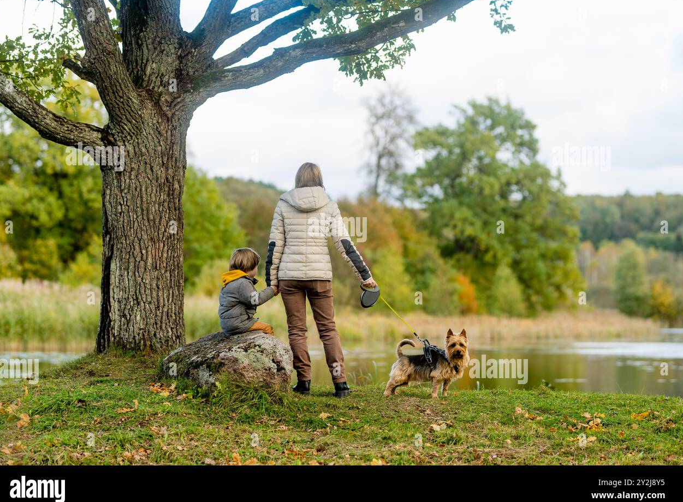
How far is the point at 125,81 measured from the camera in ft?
28.0

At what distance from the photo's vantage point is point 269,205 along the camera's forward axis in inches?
1542

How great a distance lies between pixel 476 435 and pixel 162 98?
5785 mm

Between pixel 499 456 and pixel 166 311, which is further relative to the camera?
pixel 166 311

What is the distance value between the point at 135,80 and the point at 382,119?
99.0 feet

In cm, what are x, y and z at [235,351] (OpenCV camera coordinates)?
(-110, 104, 691)

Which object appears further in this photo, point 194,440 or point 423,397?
point 423,397

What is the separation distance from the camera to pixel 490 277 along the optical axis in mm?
39017

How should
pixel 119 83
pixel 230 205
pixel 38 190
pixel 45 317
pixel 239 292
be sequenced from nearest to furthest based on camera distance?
pixel 239 292 → pixel 119 83 → pixel 45 317 → pixel 38 190 → pixel 230 205

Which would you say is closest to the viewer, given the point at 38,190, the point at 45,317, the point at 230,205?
the point at 45,317

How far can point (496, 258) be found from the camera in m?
38.9

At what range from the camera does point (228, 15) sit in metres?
9.27

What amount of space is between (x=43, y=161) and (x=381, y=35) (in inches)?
1106

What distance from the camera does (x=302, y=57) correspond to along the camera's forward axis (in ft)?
29.3

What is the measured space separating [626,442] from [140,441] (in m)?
4.35

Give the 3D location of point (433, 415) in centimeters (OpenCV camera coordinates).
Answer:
(95, 171, 695)

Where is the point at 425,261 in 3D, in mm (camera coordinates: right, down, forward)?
(4437, 535, 35307)

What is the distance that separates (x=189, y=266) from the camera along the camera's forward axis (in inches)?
1378

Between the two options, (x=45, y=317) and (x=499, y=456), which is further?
(x=45, y=317)

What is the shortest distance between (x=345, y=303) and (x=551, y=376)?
13849 mm

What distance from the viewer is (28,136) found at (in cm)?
3221

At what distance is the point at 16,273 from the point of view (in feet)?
98.6

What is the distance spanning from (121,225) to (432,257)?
90.9 feet
